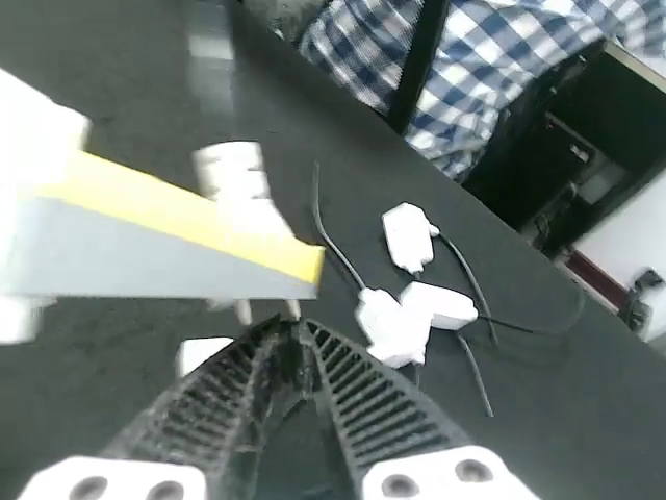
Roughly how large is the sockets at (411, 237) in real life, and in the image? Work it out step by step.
True size ≈ 5.2 cm
Opposite edges: (396, 207), (425, 264)
Apparent size = √((425 - 396)² + (264 - 207)²) = 64 px
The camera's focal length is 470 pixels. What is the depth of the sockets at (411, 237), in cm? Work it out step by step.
Distance = focal length × true size / apparent size = 470 × 5.2 / 64 = 38.2 cm
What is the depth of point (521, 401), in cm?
33.2
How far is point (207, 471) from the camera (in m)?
0.074
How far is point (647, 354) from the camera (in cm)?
39.9
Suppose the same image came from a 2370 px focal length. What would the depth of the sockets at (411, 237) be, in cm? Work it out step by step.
Distance = focal length × true size / apparent size = 2370 × 5.2 / 64 = 192.6 cm
